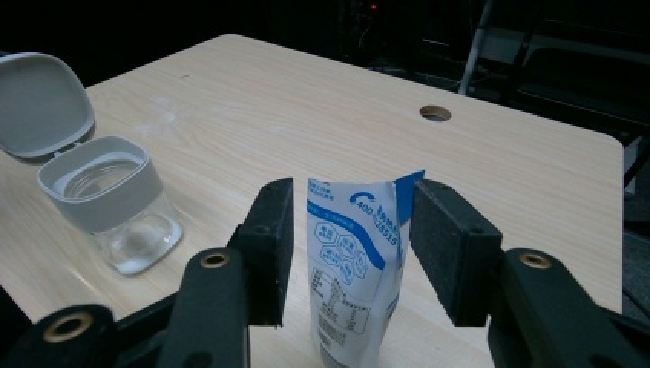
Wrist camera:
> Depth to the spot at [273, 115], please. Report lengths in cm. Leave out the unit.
52.0
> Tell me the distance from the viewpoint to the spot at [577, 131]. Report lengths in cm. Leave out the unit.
49.2
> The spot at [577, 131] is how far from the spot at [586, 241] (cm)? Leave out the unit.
23.0
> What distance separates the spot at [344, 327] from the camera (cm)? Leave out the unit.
18.5
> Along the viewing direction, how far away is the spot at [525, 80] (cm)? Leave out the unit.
108.1
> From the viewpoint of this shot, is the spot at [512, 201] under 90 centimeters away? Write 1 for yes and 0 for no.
1
